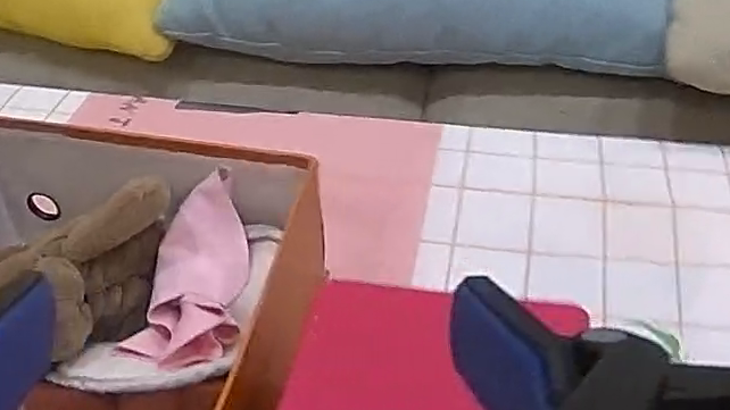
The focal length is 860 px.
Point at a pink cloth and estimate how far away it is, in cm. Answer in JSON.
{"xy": [201, 267], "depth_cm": 44.7}
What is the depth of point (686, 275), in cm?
49.5
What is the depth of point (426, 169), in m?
0.610
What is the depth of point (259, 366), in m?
0.368
